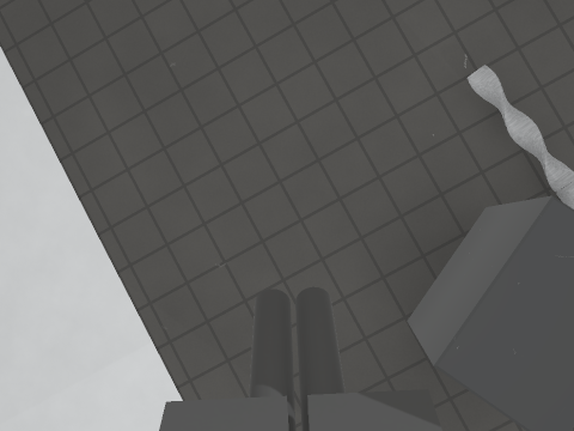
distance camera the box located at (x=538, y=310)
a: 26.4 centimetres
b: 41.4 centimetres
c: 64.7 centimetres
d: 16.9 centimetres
d
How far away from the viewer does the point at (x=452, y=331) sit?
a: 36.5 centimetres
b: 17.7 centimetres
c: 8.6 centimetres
b
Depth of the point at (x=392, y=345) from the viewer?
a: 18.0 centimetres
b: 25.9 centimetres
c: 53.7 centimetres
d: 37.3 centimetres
b
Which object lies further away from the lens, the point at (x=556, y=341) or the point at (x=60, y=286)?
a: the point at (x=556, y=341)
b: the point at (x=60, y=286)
b
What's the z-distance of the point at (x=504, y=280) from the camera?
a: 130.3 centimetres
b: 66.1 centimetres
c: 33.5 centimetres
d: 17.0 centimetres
d
